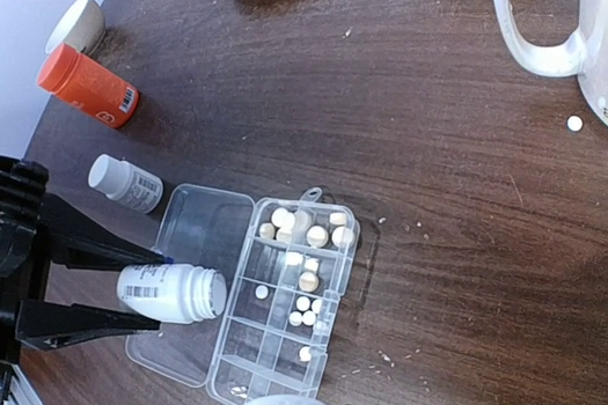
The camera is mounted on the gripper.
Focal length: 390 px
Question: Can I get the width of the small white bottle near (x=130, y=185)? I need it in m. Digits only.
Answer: 0.032

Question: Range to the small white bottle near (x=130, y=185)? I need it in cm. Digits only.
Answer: 29.9

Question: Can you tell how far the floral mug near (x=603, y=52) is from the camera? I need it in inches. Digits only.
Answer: 4.7

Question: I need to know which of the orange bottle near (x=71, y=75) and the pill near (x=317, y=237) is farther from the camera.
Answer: orange bottle

